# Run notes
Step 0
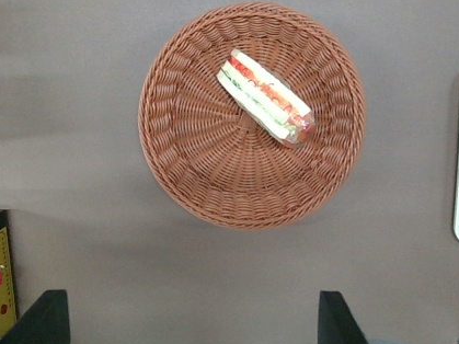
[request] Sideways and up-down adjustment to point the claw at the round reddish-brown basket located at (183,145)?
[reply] 0.049 metres to the left, then 0.002 metres up.
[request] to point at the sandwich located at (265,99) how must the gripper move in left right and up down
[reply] 0.057 metres to the right, then 0.068 metres up.
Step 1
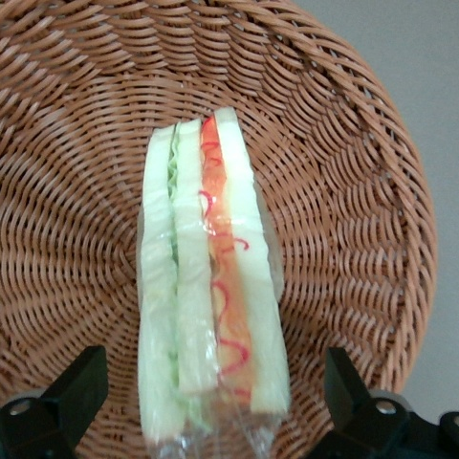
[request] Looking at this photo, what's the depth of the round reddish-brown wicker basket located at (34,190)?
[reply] ~0.215 metres.
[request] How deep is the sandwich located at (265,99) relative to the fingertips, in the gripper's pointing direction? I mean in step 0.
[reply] ~0.350 metres.
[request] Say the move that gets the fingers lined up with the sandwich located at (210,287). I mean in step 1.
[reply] 0.000 metres to the left, then 0.039 metres up.
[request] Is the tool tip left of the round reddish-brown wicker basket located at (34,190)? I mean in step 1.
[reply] No.
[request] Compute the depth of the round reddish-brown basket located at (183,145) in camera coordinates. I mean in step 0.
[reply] ~0.602 metres.
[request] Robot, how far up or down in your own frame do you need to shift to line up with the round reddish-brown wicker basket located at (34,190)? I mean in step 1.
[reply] 0.068 metres up.
